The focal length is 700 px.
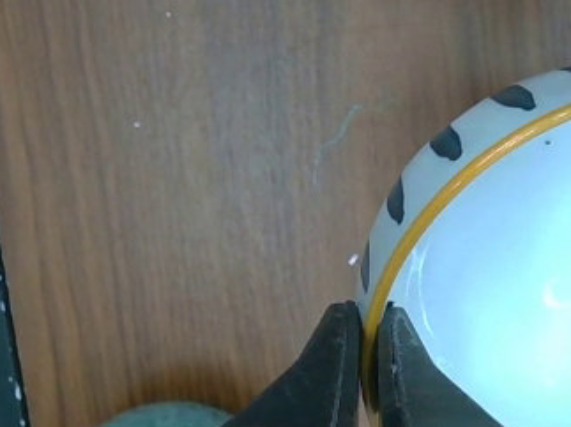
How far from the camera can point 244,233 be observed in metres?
0.317

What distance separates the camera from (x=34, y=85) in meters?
0.319

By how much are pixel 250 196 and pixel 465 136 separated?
0.633ft

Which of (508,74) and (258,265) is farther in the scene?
(258,265)

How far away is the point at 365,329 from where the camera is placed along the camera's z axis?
12.9cm

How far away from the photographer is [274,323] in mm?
323

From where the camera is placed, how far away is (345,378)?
0.100 metres

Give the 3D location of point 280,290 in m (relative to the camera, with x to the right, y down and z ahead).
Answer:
(-0.002, 0.035, 0.319)

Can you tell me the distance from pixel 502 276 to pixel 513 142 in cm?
5.3

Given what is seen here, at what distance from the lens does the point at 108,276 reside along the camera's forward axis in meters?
0.330

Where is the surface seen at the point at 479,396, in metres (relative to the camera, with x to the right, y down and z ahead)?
(0.047, 0.045, 0.164)

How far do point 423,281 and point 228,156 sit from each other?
170mm

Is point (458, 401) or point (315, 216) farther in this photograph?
point (315, 216)

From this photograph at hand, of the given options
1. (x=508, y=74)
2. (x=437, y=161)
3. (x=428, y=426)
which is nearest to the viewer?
(x=428, y=426)

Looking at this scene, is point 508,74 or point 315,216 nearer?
point 508,74

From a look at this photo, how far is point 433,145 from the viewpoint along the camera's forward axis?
134 millimetres

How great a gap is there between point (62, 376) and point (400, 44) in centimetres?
22.0

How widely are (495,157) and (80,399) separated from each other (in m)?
0.281

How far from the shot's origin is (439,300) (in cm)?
15.9

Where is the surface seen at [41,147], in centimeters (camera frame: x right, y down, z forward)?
(-10.6, -2.9, 32.4)

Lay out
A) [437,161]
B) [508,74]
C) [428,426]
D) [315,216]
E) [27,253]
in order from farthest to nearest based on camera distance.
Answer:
[27,253] > [315,216] > [508,74] > [437,161] > [428,426]

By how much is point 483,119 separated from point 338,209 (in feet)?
0.597

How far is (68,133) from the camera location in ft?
1.052
